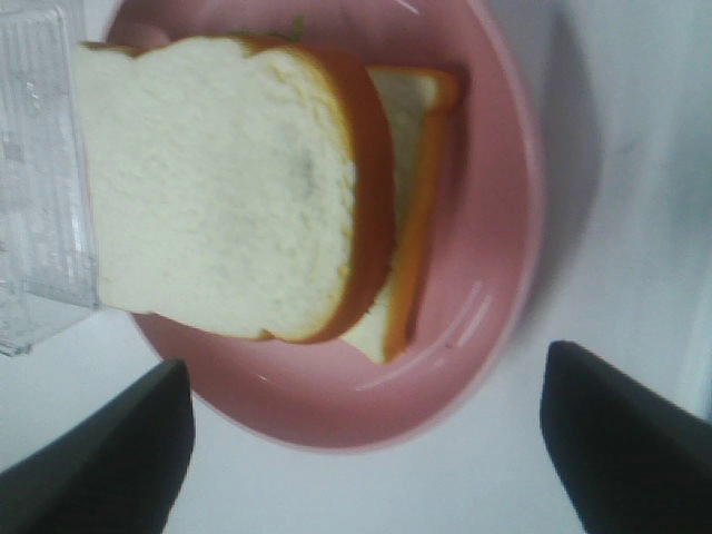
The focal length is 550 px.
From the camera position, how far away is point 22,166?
33.9cm

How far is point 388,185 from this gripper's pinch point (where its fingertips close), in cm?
7.4

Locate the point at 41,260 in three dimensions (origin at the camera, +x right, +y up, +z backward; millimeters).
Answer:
(-197, -9, -351)

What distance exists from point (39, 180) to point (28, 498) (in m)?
0.310

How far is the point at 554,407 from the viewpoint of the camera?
0.113m

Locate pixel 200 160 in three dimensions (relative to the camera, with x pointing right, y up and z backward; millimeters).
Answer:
(-51, 28, -185)

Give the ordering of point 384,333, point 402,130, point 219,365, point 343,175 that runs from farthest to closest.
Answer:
point 219,365 → point 384,333 → point 402,130 → point 343,175

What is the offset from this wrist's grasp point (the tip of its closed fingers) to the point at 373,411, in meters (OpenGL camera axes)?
(0.007, -0.034, -0.102)

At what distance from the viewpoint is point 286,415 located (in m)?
0.242

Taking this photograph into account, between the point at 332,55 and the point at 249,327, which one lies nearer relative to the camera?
the point at 332,55

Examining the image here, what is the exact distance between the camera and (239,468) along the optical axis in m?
0.301

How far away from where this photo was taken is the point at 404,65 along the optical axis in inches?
7.49

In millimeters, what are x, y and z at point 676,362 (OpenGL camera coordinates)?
(102, -37, -180)

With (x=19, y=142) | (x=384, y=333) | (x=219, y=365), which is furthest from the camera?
(x=19, y=142)

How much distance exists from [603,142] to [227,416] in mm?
187

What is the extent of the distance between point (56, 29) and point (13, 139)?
81 millimetres

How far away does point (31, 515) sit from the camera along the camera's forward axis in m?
0.066

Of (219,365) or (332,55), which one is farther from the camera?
(219,365)

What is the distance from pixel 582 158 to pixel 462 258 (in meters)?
0.051

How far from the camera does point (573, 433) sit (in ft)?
0.346

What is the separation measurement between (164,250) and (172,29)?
0.314 ft

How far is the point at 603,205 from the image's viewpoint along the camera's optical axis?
0.179 metres

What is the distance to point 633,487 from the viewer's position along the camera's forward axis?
0.086 m

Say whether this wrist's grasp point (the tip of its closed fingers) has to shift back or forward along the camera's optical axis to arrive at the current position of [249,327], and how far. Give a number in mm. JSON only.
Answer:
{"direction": "forward", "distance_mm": 68}

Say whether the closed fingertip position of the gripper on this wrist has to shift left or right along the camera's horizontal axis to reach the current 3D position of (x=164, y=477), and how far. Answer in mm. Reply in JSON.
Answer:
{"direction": "left", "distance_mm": 36}

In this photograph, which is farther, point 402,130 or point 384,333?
point 384,333

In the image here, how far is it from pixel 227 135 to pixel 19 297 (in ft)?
0.879
